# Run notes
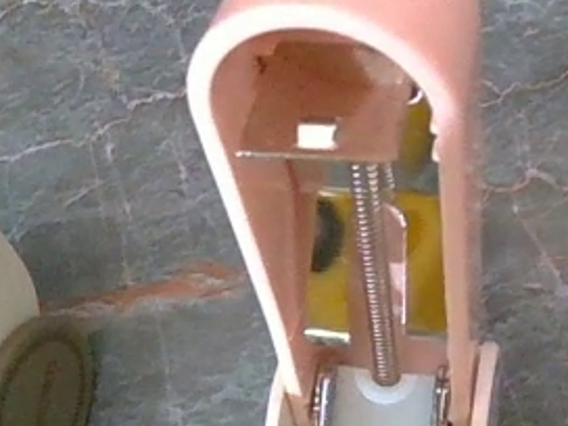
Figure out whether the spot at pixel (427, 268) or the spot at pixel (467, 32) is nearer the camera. spot at pixel (467, 32)
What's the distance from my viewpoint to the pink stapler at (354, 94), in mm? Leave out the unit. 70
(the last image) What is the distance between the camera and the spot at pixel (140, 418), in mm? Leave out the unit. 131
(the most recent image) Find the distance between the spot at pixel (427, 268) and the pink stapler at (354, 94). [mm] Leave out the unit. 26
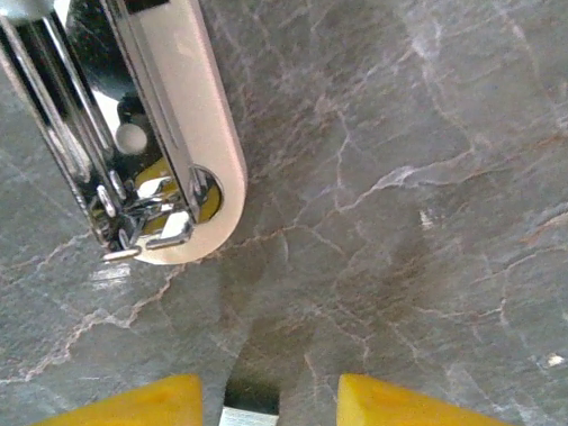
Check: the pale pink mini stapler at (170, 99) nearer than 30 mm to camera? No
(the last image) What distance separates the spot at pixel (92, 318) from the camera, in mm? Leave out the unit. 89
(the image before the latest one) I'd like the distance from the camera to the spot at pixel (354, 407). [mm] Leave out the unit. 99
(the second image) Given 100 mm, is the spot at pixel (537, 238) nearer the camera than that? Yes
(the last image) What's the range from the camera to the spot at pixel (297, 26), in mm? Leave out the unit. 68
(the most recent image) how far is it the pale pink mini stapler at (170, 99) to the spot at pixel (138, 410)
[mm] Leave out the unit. 51
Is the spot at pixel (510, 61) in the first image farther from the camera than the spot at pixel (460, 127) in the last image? Yes
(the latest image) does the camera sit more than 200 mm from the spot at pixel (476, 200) No
